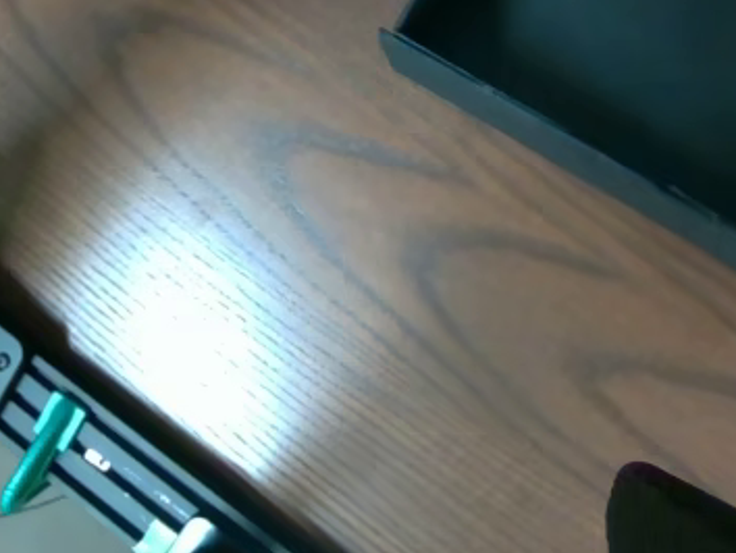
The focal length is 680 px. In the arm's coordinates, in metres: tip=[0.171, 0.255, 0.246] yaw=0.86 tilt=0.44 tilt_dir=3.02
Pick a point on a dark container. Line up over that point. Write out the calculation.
Dark container: at (689, 42)
Spot straight below the gripper: (401, 309)
Error right in the picture ≈ 0.126 m
Error up in the picture ≈ 0.126 m
Picture right, in the arm's axes = (cos(yaw), sin(yaw)) = (cos(0.86), sin(0.86)) = (0.652, 0.758)
Picture up, in the arm's axes = (-sin(yaw), cos(yaw)) = (-0.758, 0.652)
Move = error right * picture right + error up * picture up = 0.126 * (0.652, 0.758) + 0.126 * (-0.758, 0.652) = (-0.013, 0.178) m
Target = tip + move = (0.171, 0.255) + (-0.013, 0.178) = (0.158, 0.433) m
Distance to move = sqrt((-0.013)^2 + 0.178^2) = 0.178 m
Lined up to begin with (within 0.02 m)? 0.178 >= 0.02, so no
